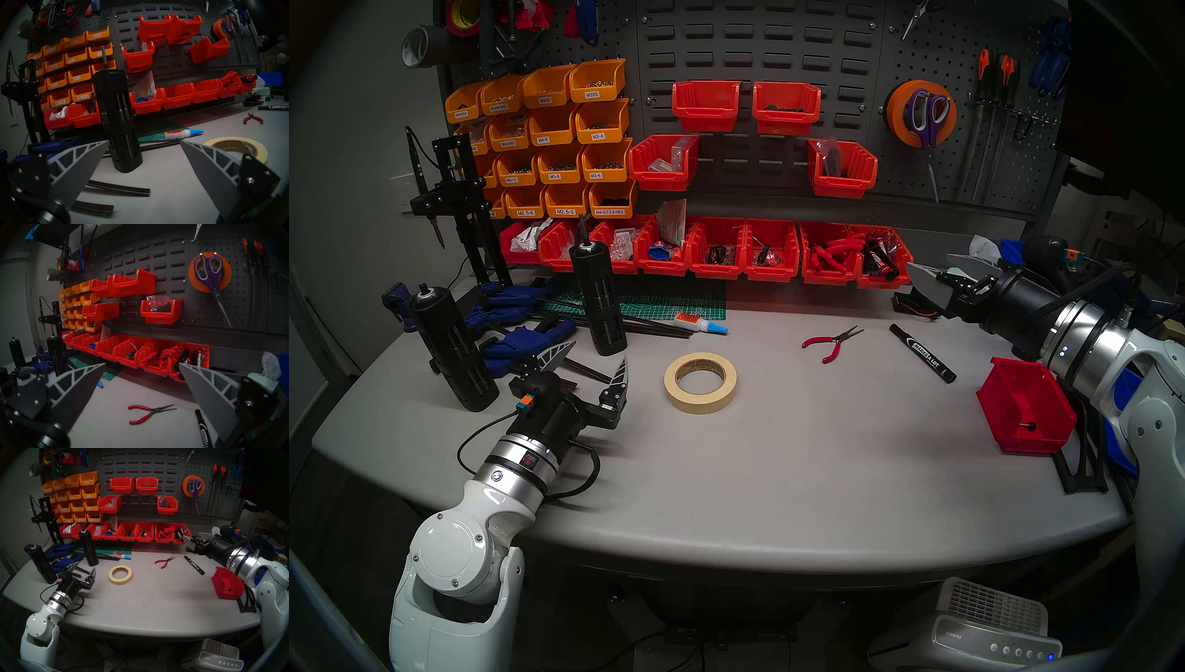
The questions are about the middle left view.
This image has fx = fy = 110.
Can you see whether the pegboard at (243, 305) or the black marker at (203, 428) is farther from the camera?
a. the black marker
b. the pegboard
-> b
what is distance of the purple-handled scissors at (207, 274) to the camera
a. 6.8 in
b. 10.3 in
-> b
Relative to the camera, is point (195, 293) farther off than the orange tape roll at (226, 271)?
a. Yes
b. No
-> a
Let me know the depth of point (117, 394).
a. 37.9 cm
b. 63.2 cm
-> a
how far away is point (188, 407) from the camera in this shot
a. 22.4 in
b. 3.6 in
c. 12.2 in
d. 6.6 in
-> c
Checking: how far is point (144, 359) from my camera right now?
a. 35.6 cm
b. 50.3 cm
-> a
